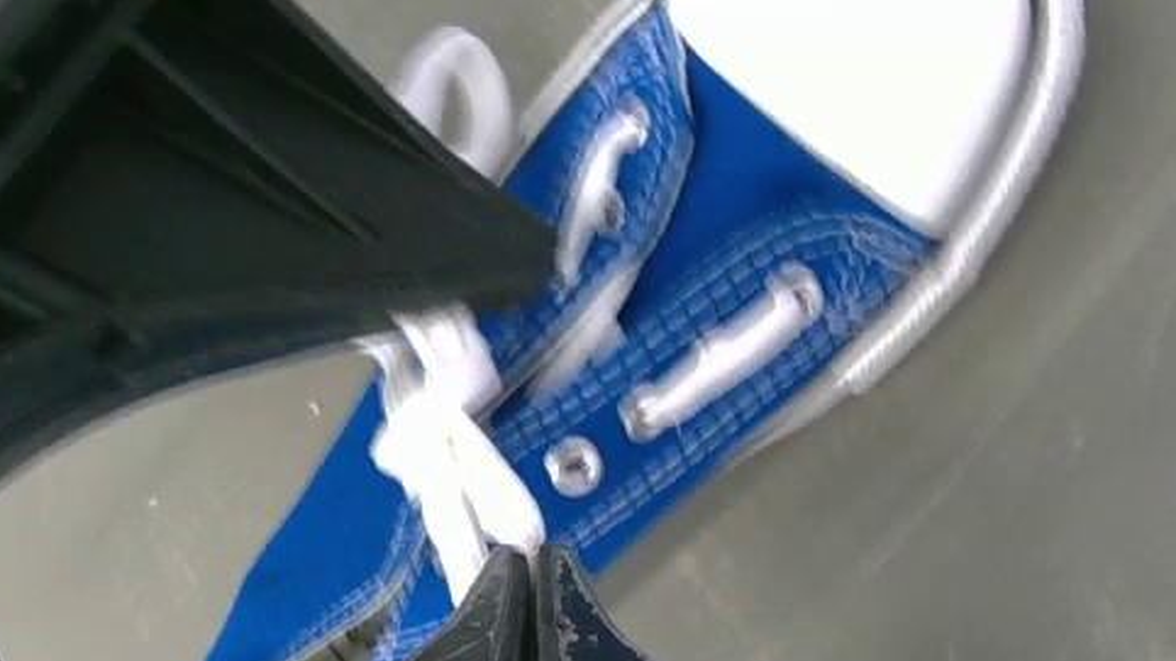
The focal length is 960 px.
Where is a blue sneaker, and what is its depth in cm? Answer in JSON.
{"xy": [789, 147], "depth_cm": 17.2}
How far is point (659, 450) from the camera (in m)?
0.177
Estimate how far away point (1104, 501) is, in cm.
19.3
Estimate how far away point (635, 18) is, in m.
0.196
